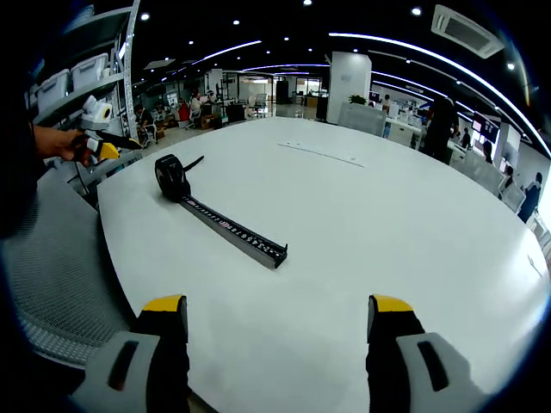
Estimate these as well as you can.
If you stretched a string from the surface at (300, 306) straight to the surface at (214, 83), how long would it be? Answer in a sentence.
It's about 6.59 meters.
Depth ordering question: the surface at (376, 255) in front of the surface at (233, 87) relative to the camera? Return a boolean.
true
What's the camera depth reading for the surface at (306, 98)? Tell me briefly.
Depth: 5.18 meters.
